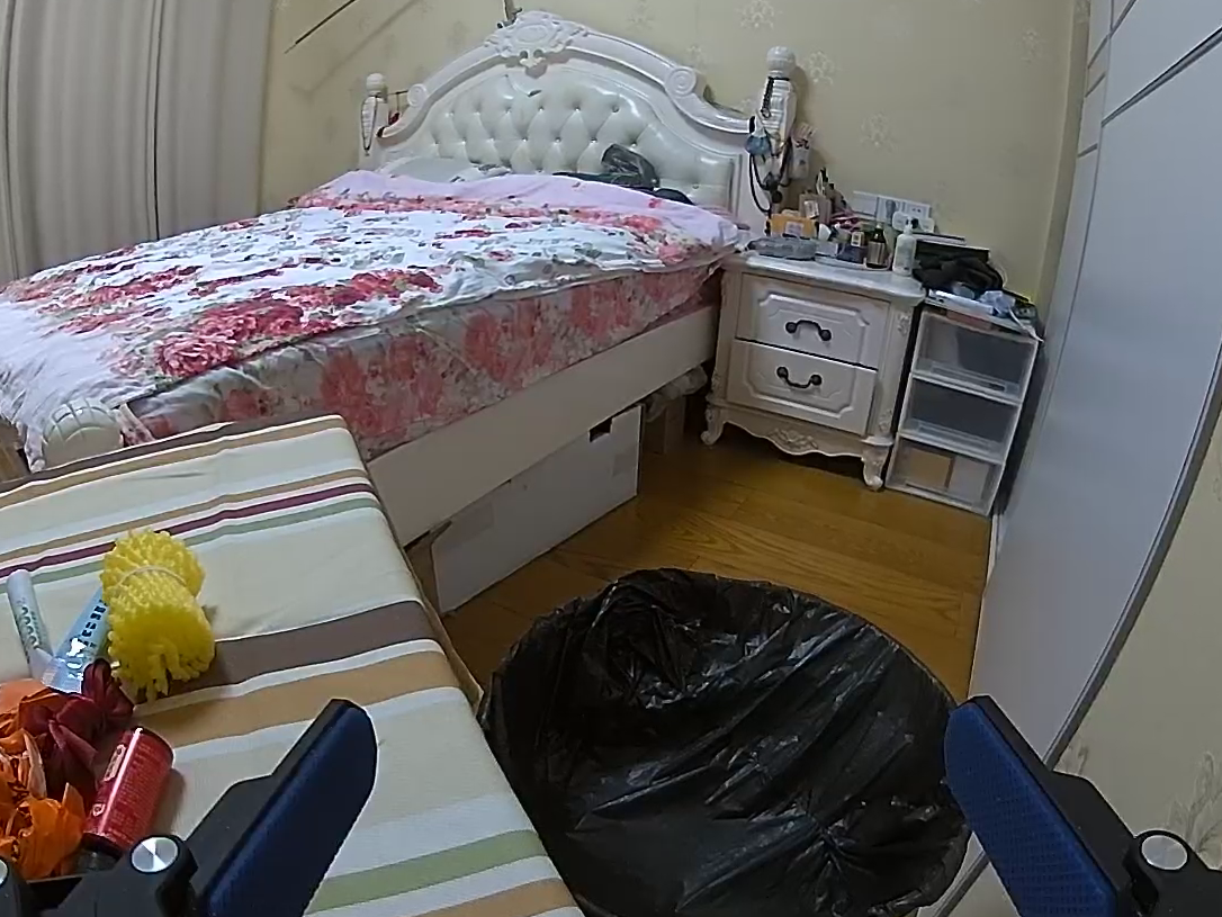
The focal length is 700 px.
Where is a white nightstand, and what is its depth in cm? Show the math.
Pixel: (814, 342)
Opposite edges: (718, 345), (902, 382)
Size in pixels = √((902 − 718)² + (382 − 345)²) = 188 px
Actual size ≈ 51.1 cm
Distance = focal length × actual size / size in pixels = 700 × 51.1 / 188 = 190.3 cm
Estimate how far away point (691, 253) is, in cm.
156.6
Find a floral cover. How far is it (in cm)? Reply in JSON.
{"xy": [382, 302], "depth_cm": 89.8}
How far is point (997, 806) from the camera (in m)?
0.08
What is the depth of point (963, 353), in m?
1.66
